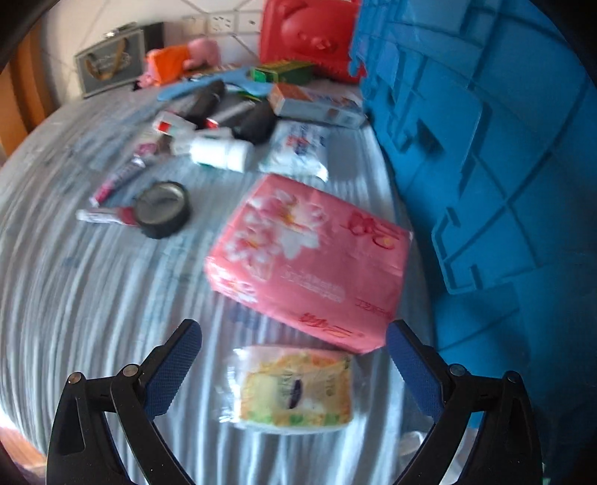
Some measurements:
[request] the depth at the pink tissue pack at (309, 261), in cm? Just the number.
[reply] 13.3
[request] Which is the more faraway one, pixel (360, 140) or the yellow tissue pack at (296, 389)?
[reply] pixel (360, 140)
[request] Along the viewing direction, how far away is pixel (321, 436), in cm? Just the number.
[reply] 11.8
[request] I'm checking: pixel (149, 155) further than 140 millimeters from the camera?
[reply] Yep.
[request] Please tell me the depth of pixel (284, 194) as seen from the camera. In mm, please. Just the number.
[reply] 154
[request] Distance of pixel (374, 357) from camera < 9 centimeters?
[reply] Nope.
